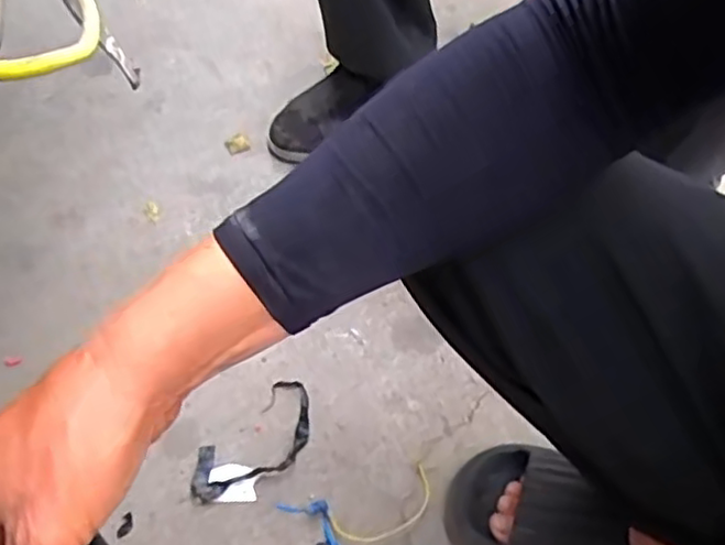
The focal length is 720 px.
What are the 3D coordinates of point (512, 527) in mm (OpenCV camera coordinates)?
(128, 218, 610)

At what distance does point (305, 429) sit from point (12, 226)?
0.437 m

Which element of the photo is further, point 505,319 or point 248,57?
point 248,57

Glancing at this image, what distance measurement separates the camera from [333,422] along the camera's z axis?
2.351 feet

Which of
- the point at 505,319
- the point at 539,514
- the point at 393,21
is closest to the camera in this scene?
the point at 505,319

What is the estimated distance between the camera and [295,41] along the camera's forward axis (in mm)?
1105

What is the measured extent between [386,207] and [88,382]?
0.137 m

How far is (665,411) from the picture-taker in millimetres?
401

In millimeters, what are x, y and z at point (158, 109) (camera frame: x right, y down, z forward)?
(-282, -226, 993)

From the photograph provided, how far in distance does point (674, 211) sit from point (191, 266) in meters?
0.261

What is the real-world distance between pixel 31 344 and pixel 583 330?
0.590 metres

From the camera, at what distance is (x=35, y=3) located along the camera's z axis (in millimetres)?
1031

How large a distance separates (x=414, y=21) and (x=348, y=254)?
67.0 cm

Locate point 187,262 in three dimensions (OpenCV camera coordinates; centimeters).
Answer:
(-7.1, -0.4, 29.0)

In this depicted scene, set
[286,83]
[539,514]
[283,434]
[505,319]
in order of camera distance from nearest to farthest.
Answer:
[505,319]
[539,514]
[283,434]
[286,83]

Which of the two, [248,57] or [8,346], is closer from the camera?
[8,346]

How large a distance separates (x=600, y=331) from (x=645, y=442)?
69 millimetres

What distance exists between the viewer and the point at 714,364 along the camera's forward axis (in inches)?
15.38

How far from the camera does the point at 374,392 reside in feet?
2.425

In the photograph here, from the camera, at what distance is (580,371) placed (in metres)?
0.412

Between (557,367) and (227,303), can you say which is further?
(557,367)

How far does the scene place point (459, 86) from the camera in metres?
0.304

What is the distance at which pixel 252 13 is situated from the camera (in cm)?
119.6
